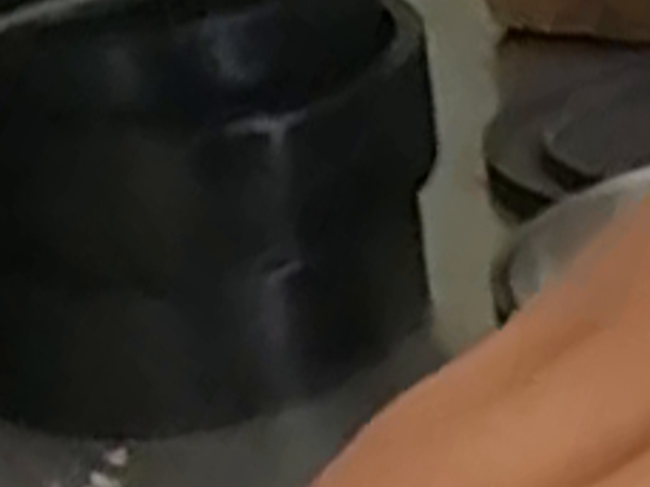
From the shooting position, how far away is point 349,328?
2.166ft

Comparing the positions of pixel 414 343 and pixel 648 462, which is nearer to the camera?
pixel 648 462

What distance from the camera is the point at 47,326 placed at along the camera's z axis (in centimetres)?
65.2

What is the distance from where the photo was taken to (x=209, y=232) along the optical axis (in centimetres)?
64.4

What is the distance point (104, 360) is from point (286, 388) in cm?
6.5

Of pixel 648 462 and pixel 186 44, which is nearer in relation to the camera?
pixel 648 462

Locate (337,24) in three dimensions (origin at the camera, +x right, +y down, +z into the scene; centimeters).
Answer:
(0.5, -8.4, 70.2)

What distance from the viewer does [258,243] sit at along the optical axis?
0.645 m

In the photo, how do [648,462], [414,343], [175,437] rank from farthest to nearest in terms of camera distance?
[414,343], [175,437], [648,462]

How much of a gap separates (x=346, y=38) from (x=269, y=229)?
9.6cm

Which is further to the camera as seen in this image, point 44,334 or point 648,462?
point 44,334

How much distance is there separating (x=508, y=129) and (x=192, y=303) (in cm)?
22.3

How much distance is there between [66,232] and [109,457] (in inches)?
3.31

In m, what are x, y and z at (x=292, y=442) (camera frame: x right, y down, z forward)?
(-0.011, 0.070, 0.647)

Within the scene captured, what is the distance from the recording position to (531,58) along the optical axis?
995 mm

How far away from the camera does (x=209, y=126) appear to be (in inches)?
25.29

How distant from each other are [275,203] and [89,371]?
0.088m

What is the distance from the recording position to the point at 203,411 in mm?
647

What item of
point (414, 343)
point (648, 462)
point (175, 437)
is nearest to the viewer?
point (648, 462)

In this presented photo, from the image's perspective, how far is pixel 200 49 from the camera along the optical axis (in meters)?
0.645

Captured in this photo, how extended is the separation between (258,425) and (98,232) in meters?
0.088

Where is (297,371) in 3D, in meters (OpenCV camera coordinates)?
(-0.010, 0.045, 0.649)

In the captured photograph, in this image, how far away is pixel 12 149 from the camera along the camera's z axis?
64.9cm
